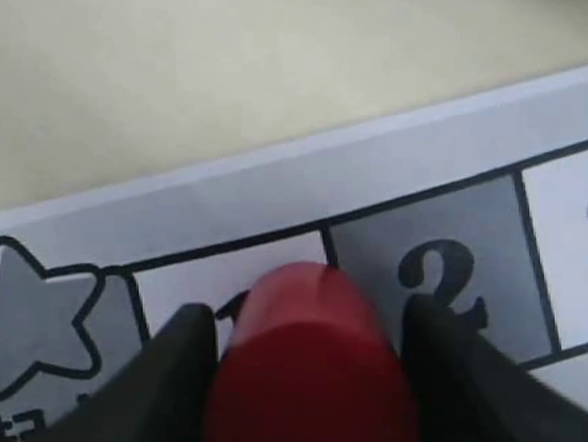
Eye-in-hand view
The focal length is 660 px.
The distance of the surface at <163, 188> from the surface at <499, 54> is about 8.4 cm.
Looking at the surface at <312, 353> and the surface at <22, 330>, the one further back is the surface at <22, 330>.
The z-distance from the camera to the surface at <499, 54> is 15.1 cm.
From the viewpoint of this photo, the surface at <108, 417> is 7.9 cm away.
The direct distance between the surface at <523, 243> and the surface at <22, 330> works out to 12.0 cm.
